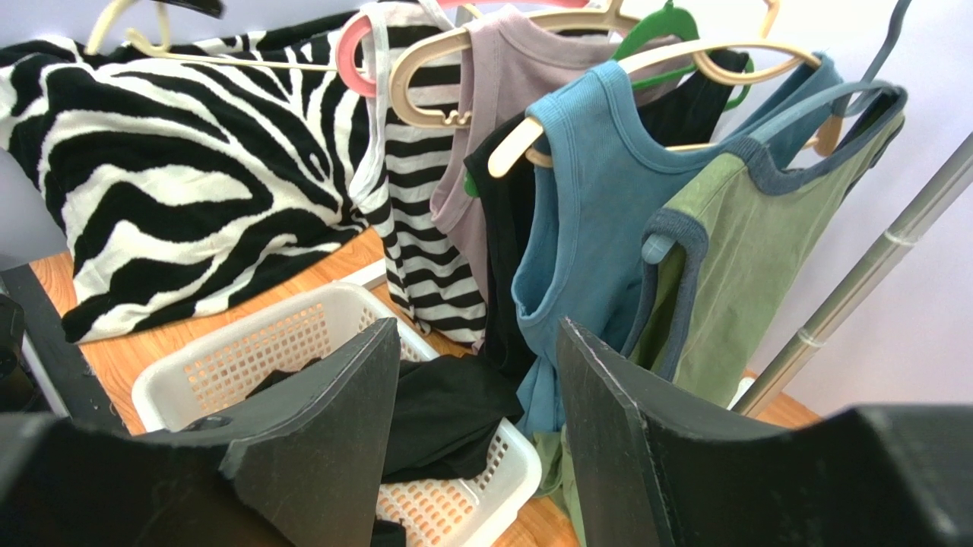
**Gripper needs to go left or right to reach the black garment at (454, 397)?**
left

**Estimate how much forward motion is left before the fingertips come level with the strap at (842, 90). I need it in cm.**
22.2 cm

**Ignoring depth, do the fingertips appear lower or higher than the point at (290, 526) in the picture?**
higher

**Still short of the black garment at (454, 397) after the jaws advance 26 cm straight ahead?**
no

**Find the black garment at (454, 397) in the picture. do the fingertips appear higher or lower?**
higher

